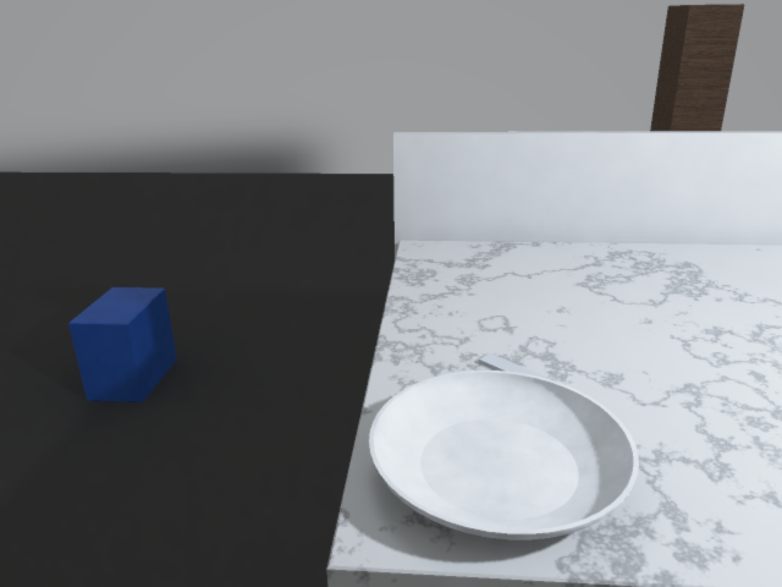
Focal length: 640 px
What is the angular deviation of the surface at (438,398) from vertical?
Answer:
55 deg.
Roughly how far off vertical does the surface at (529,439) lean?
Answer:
90 deg.
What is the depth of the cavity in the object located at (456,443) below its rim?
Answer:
3.2 centimetres.
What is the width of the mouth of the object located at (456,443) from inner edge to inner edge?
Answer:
24.3 centimetres.
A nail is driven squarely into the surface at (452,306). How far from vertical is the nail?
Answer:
0 deg.
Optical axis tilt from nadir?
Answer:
66 deg.
